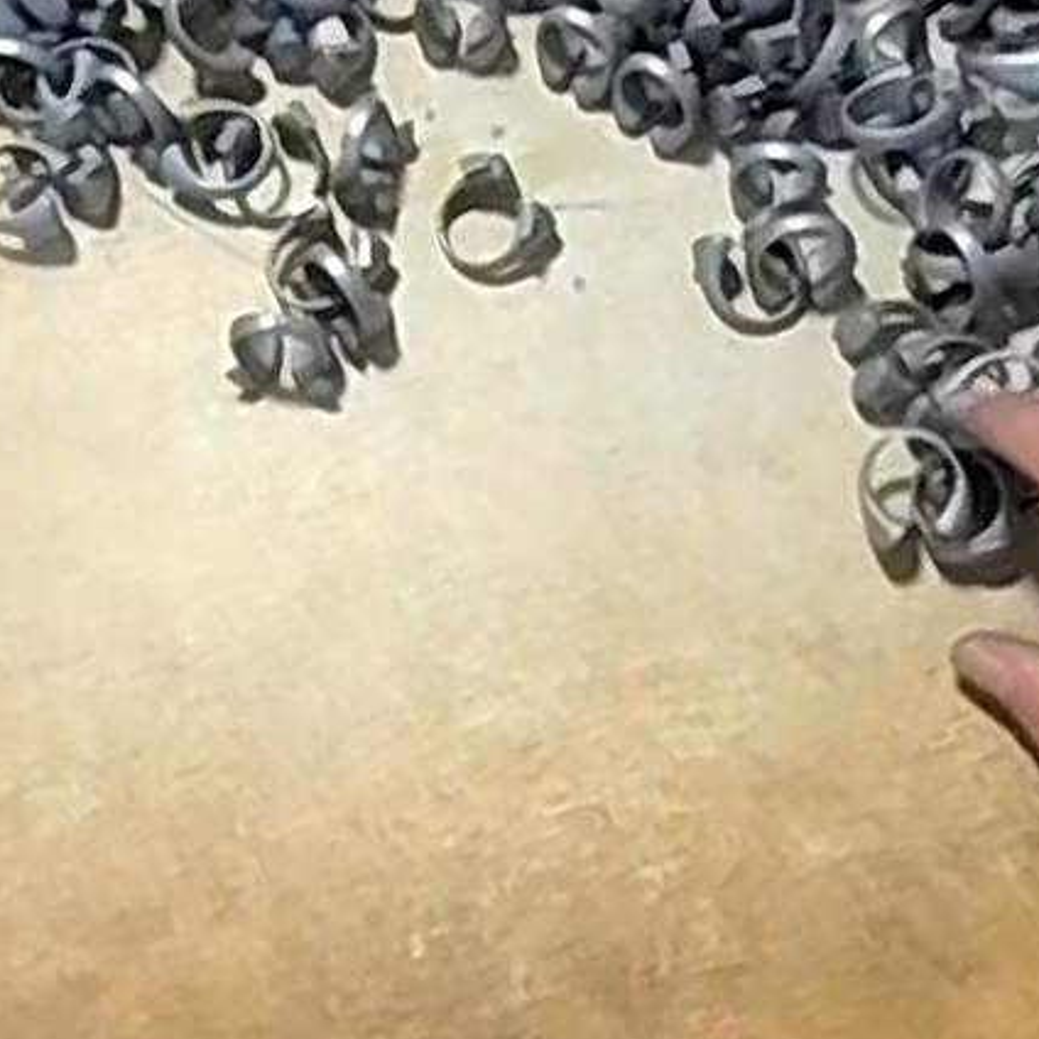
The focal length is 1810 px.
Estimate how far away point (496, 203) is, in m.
0.388
